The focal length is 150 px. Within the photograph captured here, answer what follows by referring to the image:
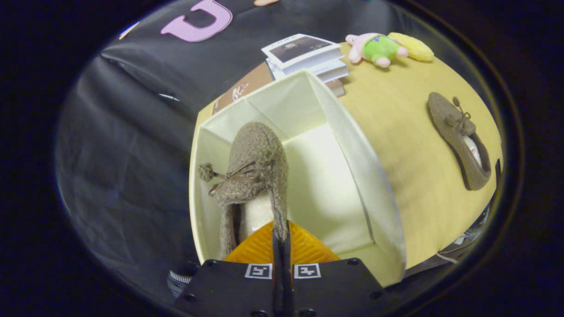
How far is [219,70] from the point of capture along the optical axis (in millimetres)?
626

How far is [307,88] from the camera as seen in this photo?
0.20 m

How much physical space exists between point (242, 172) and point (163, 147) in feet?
2.19

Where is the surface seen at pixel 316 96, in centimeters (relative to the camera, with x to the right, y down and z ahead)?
(5.2, -10.9, 21.1)

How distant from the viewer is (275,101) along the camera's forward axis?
221 millimetres

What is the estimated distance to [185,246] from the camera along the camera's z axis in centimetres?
44.6

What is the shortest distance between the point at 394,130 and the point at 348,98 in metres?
0.14

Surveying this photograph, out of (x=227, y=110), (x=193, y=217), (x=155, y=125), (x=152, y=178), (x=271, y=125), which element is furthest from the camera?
(x=155, y=125)

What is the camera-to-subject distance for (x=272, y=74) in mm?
360

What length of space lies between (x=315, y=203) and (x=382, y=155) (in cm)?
16.2

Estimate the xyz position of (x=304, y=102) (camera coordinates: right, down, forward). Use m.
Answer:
(0.036, -0.103, 0.230)

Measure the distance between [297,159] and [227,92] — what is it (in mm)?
420

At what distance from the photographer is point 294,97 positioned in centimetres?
21.7

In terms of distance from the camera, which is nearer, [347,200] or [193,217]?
[193,217]

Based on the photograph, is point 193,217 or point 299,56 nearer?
point 193,217

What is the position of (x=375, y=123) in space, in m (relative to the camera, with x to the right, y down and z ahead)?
(0.193, -0.086, 0.270)

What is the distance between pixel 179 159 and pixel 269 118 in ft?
1.91

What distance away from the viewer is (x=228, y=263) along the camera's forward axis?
0.06 meters

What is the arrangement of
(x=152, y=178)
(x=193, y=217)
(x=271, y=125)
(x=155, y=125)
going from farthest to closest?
(x=155, y=125) → (x=152, y=178) → (x=271, y=125) → (x=193, y=217)

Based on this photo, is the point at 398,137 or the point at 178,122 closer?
the point at 398,137

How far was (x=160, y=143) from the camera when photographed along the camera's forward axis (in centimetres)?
54.5

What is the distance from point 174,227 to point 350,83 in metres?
0.85

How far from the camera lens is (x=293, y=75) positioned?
17.6 cm
